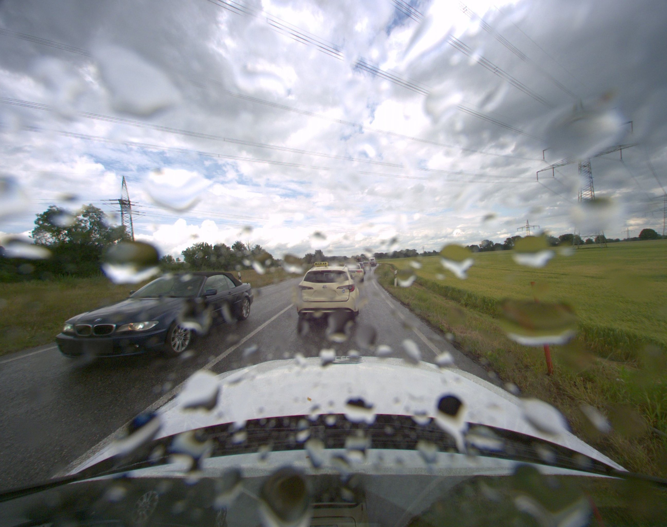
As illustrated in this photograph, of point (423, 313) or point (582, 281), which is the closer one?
point (423, 313)

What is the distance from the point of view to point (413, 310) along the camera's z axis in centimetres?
772

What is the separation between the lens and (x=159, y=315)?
15.0 feet

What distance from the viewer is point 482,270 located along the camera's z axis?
110ft

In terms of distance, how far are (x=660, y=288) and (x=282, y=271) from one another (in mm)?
36065

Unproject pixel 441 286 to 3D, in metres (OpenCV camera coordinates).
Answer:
(7.12, 1.66, 17.27)

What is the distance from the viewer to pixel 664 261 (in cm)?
2904

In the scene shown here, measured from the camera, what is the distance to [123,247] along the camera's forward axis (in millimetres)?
45086

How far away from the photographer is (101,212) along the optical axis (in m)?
43.5

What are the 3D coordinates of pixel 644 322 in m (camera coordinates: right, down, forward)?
(8.55, 1.65, 6.95)

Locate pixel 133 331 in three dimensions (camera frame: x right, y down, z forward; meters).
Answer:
(-3.70, 1.24, 4.52)

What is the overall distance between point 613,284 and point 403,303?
14.4 m

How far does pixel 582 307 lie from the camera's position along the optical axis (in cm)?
893

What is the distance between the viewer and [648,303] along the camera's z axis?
9357mm

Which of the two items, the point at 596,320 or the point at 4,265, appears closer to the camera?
the point at 596,320

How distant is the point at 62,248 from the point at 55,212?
7.99 meters

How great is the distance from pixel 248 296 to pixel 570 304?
1200cm

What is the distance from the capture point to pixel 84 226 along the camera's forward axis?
40.2 metres

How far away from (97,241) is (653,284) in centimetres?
6209

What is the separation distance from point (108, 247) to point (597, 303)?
58.5 m

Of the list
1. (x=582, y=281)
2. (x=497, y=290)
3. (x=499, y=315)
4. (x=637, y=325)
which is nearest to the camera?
(x=637, y=325)

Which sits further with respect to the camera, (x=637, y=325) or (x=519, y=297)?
(x=519, y=297)

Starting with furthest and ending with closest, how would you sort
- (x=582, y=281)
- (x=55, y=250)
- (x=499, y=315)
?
(x=55, y=250) > (x=582, y=281) > (x=499, y=315)
